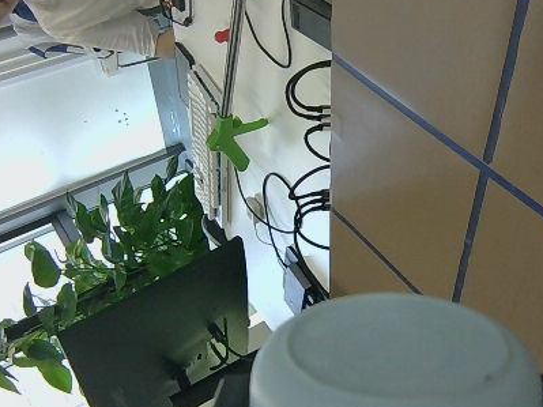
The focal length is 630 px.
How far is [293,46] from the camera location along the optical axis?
0.923 m

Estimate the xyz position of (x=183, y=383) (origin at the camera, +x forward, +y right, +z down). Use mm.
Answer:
(1217, -162, 333)

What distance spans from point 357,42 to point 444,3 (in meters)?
0.146

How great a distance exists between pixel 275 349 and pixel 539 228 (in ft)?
1.513

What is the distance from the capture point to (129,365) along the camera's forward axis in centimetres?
110.3

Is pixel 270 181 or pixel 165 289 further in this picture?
pixel 270 181

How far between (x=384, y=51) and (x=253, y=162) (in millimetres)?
661

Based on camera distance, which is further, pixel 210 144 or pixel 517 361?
pixel 210 144

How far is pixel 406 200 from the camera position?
0.697 metres

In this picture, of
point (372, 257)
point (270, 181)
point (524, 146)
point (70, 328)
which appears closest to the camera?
point (524, 146)

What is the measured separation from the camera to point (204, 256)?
41.06 inches

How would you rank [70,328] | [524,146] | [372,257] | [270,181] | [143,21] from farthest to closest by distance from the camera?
[143,21], [270,181], [70,328], [372,257], [524,146]

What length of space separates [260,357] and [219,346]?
1.128m

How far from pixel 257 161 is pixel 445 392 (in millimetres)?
1128

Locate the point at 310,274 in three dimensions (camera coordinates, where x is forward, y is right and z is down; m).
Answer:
(1.218, 0.076, 0.136)

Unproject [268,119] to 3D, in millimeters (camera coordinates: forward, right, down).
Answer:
(1103, -4, -147)

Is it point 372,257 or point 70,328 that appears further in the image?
point 70,328

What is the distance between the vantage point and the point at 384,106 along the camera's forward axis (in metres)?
0.658

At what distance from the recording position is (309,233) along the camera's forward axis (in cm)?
110.4

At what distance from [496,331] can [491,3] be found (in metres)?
0.407

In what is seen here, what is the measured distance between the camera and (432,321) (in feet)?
0.438

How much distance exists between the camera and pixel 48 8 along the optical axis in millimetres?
1494

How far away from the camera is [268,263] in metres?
1.409
